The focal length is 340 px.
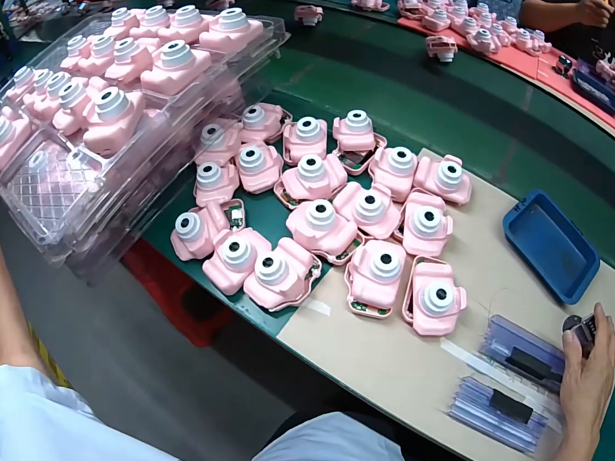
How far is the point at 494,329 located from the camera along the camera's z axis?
0.343 meters

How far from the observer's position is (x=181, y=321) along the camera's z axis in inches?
37.75

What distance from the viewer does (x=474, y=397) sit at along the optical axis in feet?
0.995

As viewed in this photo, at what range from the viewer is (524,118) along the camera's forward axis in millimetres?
541

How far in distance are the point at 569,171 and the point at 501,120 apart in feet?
0.526

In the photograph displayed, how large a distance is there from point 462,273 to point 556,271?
147mm

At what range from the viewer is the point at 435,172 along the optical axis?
0.432 meters

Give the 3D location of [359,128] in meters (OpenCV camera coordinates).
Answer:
(0.074, -0.149, 0.473)

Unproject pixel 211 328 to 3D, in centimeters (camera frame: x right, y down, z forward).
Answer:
(-31.4, 31.4, 103.3)

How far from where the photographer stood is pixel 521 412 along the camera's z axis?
0.279 m

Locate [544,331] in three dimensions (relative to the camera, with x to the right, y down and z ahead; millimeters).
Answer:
(305, 122, 341)

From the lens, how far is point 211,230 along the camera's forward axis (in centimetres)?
40.8

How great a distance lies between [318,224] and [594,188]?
0.542 metres

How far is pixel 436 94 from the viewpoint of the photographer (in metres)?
0.567

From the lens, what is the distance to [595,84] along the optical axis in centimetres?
61.2
